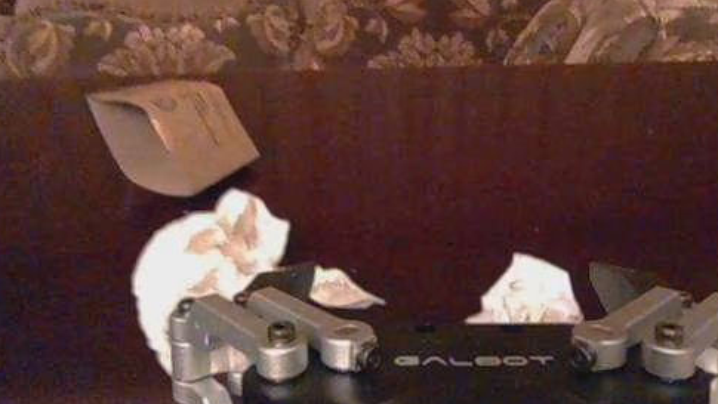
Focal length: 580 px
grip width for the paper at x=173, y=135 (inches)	3
